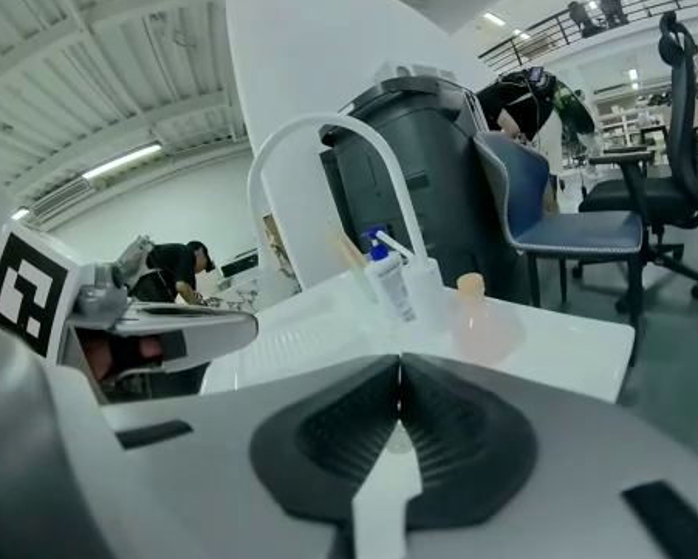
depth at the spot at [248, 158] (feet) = 11.1
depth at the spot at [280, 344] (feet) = 1.6
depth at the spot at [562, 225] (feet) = 1.9
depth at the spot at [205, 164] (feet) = 10.5
